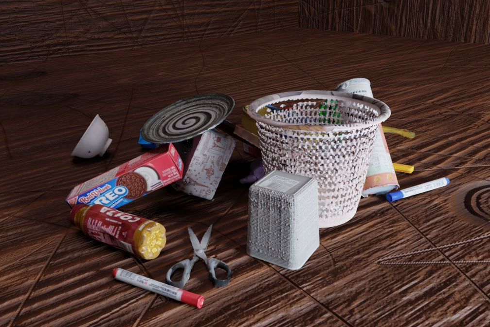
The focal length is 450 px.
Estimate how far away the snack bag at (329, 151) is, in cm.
100.4
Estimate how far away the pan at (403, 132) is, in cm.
94.6
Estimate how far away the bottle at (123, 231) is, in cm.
71.6
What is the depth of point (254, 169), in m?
0.91
